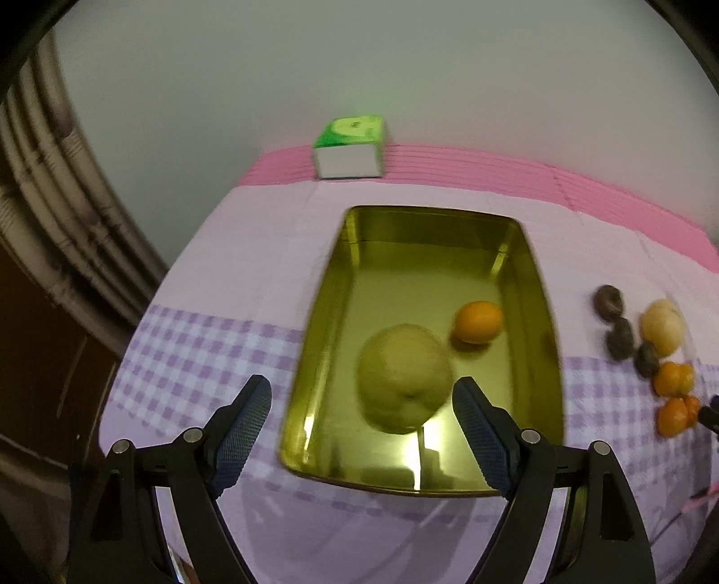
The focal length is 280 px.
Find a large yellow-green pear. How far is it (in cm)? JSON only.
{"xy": [405, 378], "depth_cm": 14.6}
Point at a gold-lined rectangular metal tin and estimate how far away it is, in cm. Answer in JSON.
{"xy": [552, 360], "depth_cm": 15.3}
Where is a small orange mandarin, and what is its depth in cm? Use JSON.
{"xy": [477, 321], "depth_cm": 18.5}
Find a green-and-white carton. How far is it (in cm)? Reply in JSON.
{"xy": [351, 148], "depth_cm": 33.1}
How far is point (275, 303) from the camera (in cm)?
25.2
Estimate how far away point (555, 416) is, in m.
0.133
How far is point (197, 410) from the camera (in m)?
0.196
